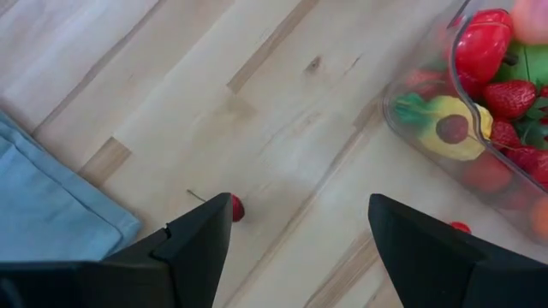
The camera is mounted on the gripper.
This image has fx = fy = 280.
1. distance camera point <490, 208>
about 0.262 m
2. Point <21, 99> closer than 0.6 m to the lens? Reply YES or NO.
YES
